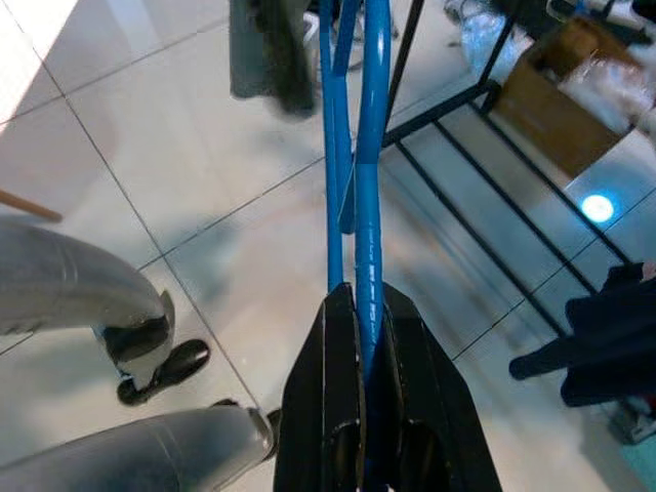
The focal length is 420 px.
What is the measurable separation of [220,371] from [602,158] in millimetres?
1031

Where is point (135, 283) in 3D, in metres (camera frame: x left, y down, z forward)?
(0.212, 0.047, 0.458)

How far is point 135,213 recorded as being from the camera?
951 millimetres

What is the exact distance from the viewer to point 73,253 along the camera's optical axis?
37.4cm

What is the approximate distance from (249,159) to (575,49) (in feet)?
2.715

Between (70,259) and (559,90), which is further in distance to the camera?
(559,90)

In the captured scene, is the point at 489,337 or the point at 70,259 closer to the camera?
the point at 70,259

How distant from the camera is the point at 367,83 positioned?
0.284ft

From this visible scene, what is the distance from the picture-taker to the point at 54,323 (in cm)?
38.3

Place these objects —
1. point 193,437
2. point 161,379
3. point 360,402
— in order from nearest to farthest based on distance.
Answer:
point 360,402, point 193,437, point 161,379

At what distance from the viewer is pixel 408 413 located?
0.065m

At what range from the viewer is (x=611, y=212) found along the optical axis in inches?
37.84

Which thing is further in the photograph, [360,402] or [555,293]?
[555,293]

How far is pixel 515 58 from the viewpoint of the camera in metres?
1.116

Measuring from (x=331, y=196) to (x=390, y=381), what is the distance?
8.7cm

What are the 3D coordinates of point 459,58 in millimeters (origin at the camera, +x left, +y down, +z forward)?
(-365, -503, 1140)

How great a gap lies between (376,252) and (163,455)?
0.979ft

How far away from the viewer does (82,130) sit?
103.4 cm

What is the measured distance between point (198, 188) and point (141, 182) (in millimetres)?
136

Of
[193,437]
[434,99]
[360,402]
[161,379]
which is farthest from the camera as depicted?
[434,99]

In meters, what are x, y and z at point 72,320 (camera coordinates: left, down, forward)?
(0.245, 0.076, 0.397)

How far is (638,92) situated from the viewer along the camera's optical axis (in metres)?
0.931

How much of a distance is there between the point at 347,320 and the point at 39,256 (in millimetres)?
348
